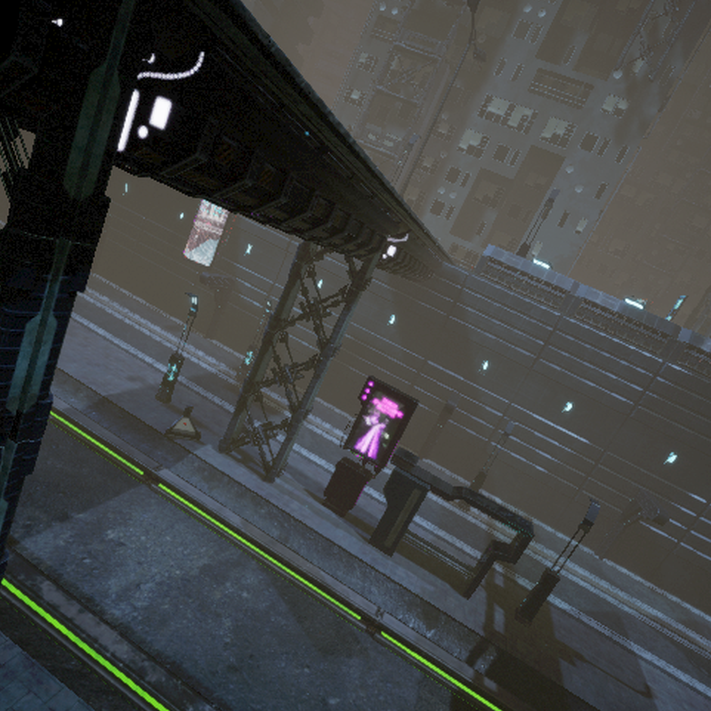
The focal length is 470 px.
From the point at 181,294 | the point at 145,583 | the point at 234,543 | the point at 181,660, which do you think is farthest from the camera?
the point at 181,294

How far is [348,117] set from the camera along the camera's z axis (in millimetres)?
45877

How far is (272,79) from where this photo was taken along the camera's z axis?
7.17 m

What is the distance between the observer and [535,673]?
16359 millimetres

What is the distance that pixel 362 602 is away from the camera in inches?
637

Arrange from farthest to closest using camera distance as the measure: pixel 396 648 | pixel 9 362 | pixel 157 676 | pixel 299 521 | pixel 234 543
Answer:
pixel 299 521
pixel 234 543
pixel 396 648
pixel 157 676
pixel 9 362

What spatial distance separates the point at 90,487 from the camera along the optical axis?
54.3 feet

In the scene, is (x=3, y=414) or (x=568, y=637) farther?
(x=568, y=637)

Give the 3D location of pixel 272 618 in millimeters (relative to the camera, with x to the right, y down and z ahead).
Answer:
(-2689, 8531, 14643)

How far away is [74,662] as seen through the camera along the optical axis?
10.6 metres

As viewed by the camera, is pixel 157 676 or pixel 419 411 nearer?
pixel 157 676

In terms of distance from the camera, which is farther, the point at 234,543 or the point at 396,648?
the point at 234,543

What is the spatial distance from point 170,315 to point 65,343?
12806 millimetres

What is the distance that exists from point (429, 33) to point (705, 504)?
138 feet

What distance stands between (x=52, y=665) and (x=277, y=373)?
1196cm

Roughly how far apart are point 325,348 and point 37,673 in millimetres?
12998

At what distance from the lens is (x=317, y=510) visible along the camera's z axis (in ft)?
64.7

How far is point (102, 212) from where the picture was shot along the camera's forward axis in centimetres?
607

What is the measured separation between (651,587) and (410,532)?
1831 cm

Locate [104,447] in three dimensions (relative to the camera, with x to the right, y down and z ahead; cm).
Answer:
(-1031, 380, 1869)

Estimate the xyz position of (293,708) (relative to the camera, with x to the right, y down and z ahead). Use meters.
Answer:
(-1.68, 9.55, 12.10)

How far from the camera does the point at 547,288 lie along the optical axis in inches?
1156

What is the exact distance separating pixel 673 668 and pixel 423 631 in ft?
41.2
